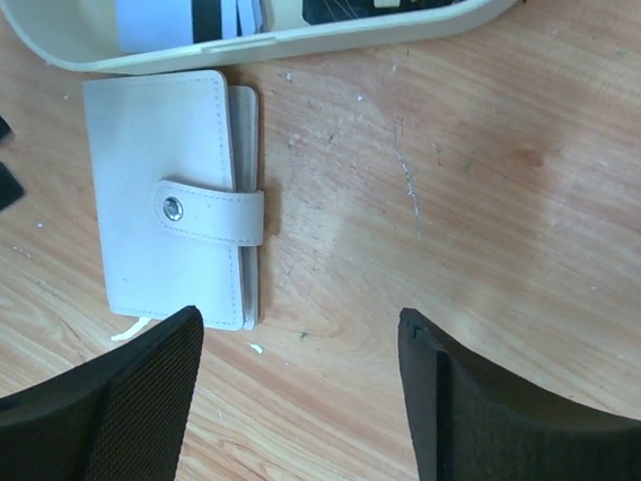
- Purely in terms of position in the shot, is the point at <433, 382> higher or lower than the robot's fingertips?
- lower
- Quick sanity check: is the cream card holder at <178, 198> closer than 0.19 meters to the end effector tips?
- yes
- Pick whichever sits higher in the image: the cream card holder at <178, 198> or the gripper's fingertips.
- the cream card holder at <178, 198>
